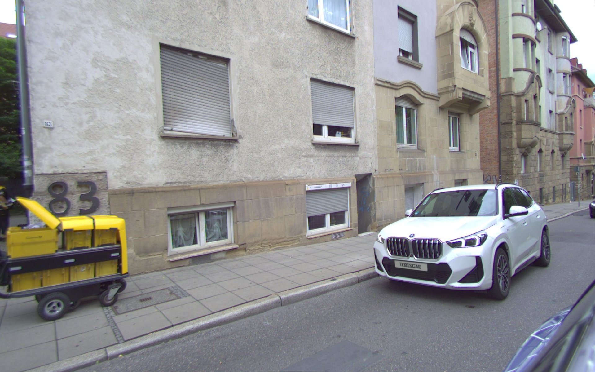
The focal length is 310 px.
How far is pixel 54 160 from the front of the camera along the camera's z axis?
4.77 metres

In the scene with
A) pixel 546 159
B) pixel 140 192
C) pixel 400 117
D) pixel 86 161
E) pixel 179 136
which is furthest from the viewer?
pixel 546 159

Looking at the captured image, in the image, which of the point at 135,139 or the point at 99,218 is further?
the point at 135,139

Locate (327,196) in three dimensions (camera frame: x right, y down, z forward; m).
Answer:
(0.93, 0.37, 8.52)

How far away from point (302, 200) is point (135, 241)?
78.2 ft

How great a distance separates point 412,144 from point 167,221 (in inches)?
373

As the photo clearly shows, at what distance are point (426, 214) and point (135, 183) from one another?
5.24m

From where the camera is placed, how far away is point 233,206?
22.3ft

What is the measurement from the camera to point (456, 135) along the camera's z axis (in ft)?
49.0

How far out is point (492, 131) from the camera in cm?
1963

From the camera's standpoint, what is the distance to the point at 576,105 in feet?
109

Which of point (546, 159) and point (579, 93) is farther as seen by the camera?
point (579, 93)

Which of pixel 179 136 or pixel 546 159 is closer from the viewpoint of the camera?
pixel 179 136

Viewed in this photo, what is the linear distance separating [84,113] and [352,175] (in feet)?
22.0

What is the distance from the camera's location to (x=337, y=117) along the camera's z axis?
897 cm

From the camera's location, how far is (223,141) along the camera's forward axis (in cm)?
657

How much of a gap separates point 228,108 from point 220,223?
2.44m

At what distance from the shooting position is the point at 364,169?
9577mm

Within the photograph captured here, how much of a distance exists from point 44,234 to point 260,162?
427 centimetres

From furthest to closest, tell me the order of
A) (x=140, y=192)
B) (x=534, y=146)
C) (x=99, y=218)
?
(x=534, y=146), (x=140, y=192), (x=99, y=218)

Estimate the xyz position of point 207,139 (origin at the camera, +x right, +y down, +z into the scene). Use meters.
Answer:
(-1.78, -0.85, 6.34)

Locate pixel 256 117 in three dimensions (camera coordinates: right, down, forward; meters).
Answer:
(-0.86, -1.44, 7.08)

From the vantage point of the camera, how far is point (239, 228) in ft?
22.0
